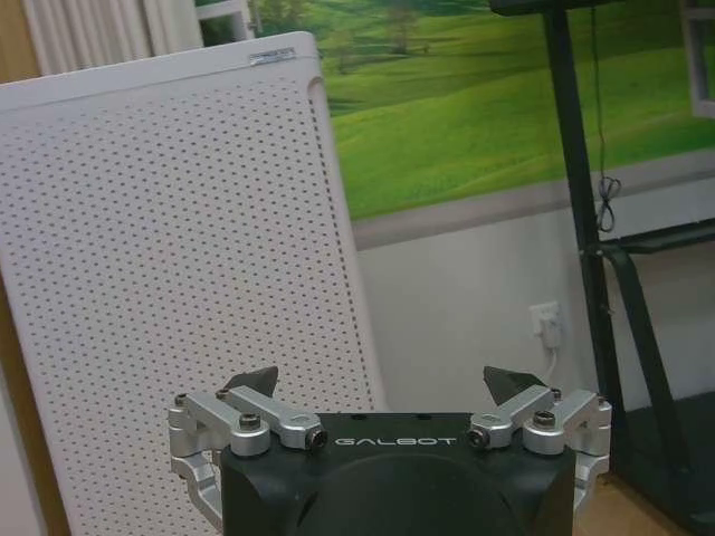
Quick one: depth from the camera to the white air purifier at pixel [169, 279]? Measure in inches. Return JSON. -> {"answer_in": 27.2}
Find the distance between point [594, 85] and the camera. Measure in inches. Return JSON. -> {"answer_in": 48.2}
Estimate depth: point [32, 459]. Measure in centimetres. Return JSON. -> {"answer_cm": 74.9}
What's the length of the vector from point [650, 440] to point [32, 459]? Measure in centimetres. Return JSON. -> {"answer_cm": 135.4}
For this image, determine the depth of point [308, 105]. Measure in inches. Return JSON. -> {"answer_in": 26.9}
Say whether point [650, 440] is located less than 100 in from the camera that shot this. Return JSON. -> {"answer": true}
